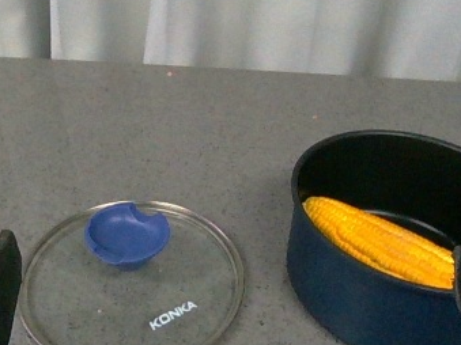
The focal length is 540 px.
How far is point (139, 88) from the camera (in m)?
0.690
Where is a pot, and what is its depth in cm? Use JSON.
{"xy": [389, 309], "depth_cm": 32.5}
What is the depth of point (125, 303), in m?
0.393
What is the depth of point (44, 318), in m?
0.380
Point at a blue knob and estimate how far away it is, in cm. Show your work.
Pixel: (128, 234)
Edge pixels: (89, 221), (162, 249)
Span in pixels = sqrt((162 - 89)**2 + (249 - 221)**2) = 78 px
Actual span ~ 5.8 cm
Depth = focal length * actual span / span in pixels = 540 * 5.8 / 78 = 40.2 cm
